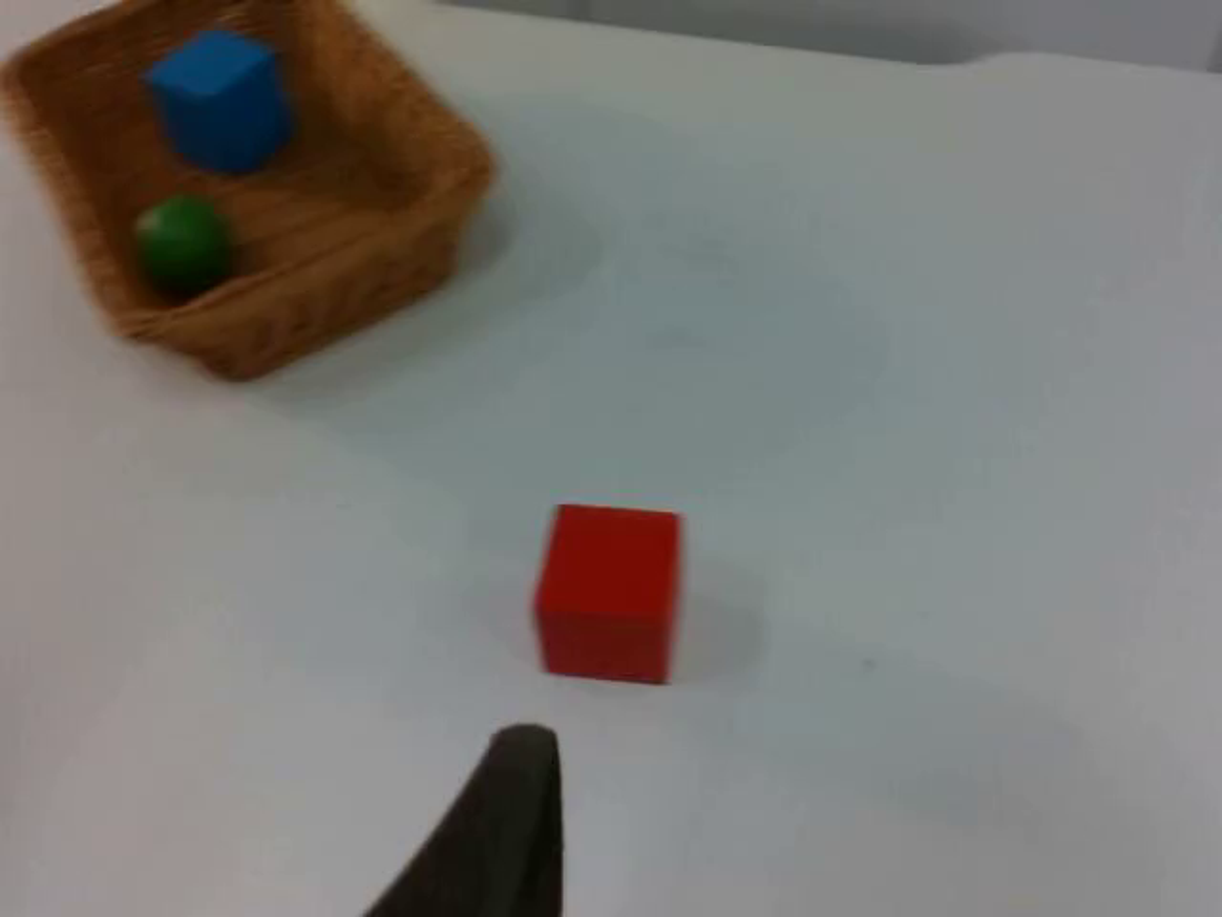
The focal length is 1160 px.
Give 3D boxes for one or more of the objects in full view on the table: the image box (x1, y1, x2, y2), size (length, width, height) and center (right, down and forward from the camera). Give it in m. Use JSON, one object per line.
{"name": "red cube", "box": [535, 504, 682, 684], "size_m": [0.049, 0.048, 0.051], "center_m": [0.002, 0.054, 0.440]}

